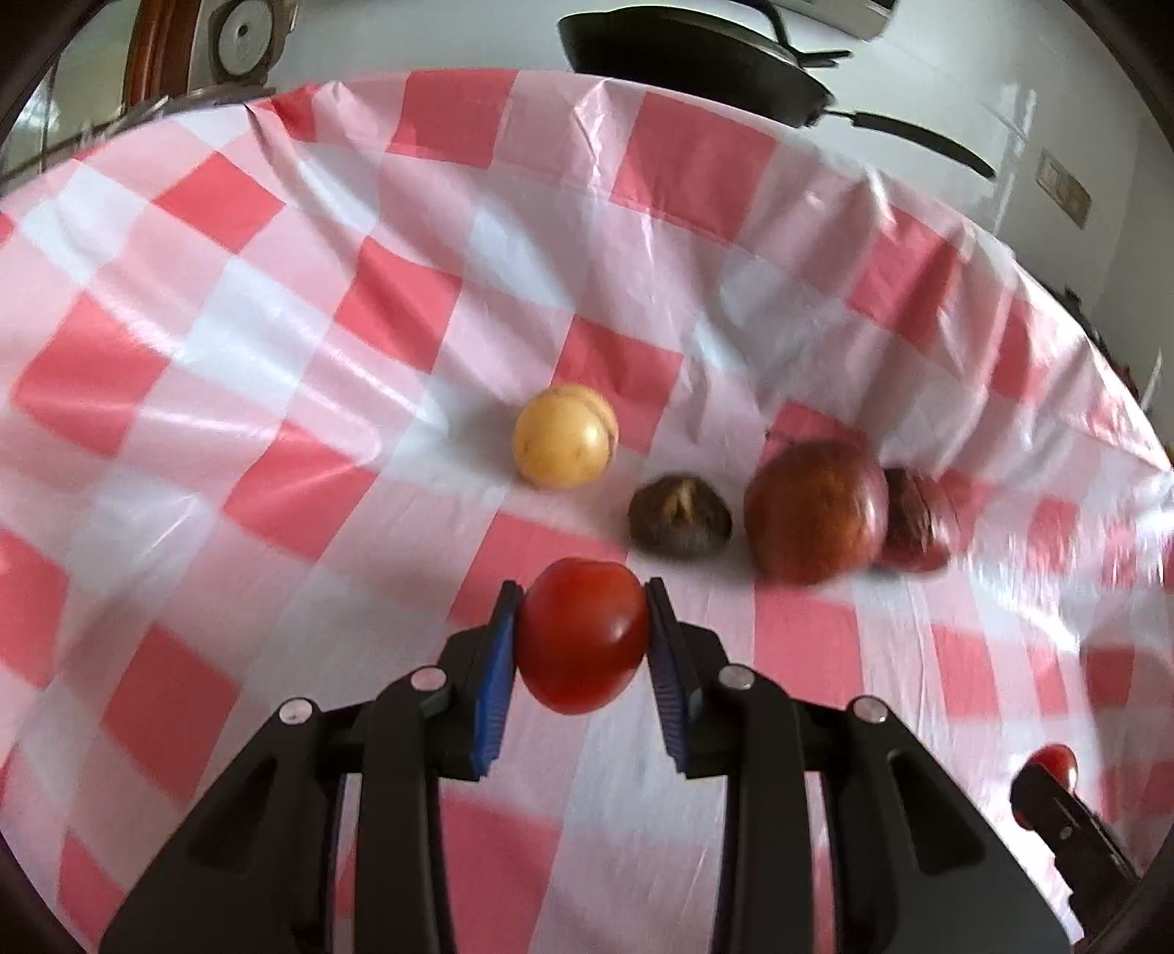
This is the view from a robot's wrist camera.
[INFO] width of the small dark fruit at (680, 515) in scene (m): 0.043
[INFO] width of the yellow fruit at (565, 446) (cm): 4.4
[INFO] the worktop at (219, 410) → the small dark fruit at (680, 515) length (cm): 18.8
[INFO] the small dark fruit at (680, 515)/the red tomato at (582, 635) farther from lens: small dark fruit
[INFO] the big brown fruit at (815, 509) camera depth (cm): 15.1
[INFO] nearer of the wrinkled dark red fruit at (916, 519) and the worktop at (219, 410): worktop
